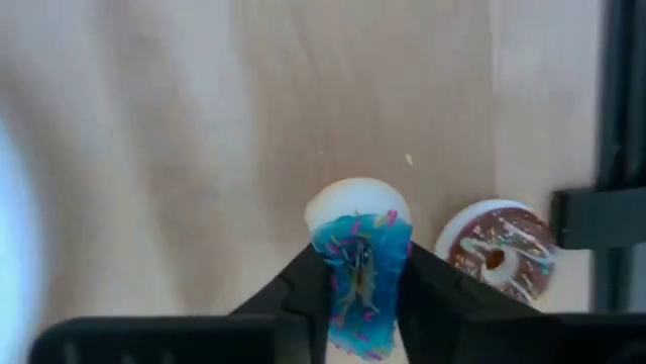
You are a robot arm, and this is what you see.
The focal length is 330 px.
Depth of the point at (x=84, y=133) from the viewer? About 5.0 in.
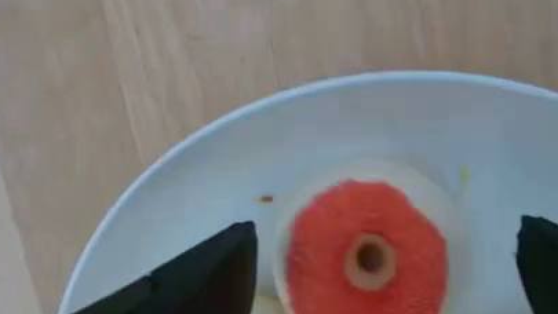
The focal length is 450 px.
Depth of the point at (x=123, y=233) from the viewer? About 5.1 in.
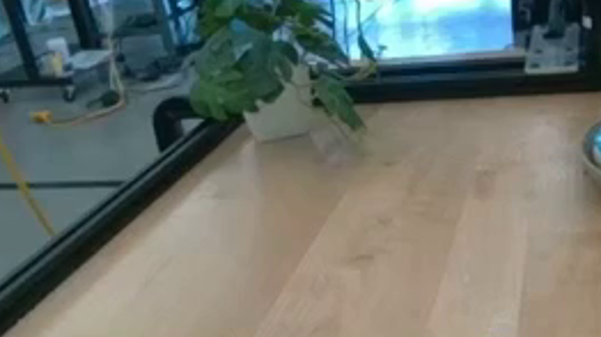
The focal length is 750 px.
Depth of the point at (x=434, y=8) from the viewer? About 129.2 in.
